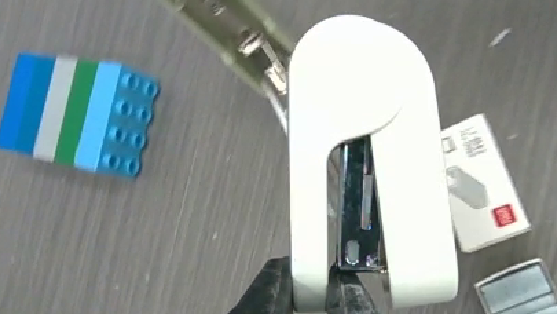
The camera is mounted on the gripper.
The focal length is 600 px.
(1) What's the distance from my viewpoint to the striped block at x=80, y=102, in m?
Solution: Approximately 0.351m
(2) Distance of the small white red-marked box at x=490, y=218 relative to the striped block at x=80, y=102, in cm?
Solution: Approximately 24.5cm
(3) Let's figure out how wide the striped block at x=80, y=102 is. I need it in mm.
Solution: Approximately 63mm
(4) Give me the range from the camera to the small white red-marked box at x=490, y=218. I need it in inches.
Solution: Approximately 10.1in
